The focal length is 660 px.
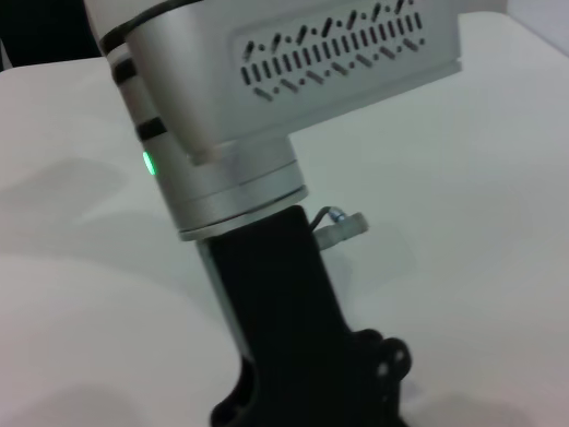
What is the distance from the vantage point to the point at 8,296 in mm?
433

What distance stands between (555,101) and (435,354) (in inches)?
13.28

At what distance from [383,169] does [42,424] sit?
1.018 feet

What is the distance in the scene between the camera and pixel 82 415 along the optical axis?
35.8 cm

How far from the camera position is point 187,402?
0.361 metres

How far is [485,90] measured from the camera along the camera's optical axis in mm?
630

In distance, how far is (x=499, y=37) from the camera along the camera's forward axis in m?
0.723

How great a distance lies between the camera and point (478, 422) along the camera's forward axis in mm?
344

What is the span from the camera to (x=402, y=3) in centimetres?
22.4

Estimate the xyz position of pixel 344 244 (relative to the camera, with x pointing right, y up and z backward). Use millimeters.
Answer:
(42, -21, -459)

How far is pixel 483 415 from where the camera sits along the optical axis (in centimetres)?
34.8

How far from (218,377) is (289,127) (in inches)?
7.81

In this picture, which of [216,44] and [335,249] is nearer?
[216,44]

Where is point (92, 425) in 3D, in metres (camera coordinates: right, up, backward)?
(-0.101, -0.111, -0.353)

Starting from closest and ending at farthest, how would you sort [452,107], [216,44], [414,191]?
[216,44]
[414,191]
[452,107]

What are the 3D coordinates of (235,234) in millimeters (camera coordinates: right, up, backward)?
(-18, -7, -236)

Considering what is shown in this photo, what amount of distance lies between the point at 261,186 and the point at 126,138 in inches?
15.04

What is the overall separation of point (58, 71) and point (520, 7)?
1.671 feet

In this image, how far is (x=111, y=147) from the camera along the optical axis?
0.575m

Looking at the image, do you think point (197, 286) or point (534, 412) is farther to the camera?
point (197, 286)

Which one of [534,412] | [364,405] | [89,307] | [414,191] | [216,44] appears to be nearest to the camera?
[216,44]

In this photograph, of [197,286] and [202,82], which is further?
[197,286]

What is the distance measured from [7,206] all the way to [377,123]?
31.3 centimetres
